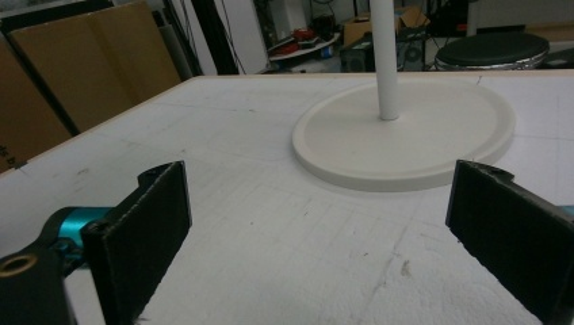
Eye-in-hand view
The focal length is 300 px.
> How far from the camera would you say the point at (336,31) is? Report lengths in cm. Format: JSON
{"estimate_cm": 317}
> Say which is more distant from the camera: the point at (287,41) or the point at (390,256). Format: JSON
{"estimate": "point at (287,41)"}
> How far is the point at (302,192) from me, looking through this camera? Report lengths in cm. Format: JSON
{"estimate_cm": 25}
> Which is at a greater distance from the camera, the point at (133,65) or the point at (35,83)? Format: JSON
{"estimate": "point at (133,65)"}
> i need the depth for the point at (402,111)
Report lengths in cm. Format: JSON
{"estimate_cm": 30}
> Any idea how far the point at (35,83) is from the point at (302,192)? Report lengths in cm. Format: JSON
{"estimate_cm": 196}
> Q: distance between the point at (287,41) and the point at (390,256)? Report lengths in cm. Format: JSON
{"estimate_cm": 322}
